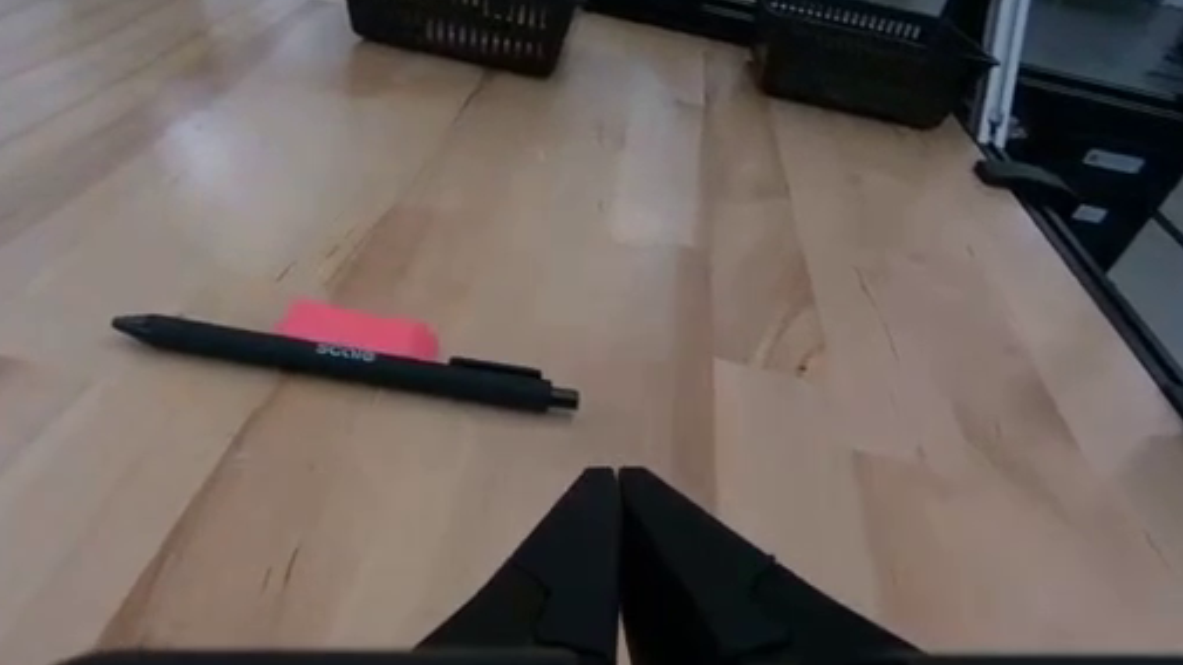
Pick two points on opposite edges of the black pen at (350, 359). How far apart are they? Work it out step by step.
Physical size: about 14.6 cm
Edge pixels: (113, 320), (577, 397)
Size in the image = sqrt((577 - 113)^2 + (397 - 320)^2) = 470 px
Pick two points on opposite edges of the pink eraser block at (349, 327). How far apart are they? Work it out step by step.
Physical size: about 5.0 cm
Edge pixels: (286, 315), (436, 344)
Size in the image = sqrt((436 - 286)^2 + (344 - 315)^2) = 153 px
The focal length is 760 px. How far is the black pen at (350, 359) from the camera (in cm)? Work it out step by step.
Distance from the camera = focal length * physical size / size in the image = 760 * 14.6 / 470 = 23.6 cm
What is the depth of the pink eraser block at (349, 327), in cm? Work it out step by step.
Distance from the camera = focal length * physical size / size in the image = 760 * 5.0 / 153 = 24.8 cm
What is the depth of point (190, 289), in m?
0.261
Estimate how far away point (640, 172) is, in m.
0.396
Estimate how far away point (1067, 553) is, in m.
0.236
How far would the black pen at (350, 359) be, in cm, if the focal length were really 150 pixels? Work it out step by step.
Distance from the camera = focal length * physical size / size in the image = 150 * 14.6 / 470 = 4.7 cm
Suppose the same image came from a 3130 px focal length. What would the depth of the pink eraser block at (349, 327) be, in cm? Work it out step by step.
Distance from the camera = focal length * physical size / size in the image = 3130 * 5.0 / 153 = 102.3 cm
